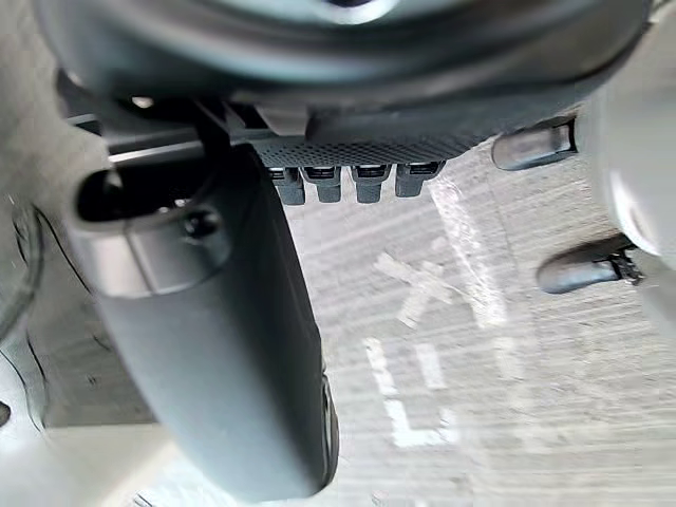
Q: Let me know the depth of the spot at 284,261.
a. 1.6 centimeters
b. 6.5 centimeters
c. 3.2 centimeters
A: b
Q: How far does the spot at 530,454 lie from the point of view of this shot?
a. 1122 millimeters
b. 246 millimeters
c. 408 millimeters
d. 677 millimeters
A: d
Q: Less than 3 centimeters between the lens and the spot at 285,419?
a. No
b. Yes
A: a
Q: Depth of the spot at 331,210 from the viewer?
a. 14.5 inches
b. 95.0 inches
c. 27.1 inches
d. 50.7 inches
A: c
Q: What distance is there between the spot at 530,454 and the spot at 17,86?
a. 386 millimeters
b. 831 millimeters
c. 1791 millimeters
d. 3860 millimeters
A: c
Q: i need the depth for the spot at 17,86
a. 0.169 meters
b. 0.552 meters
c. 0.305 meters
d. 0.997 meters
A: d
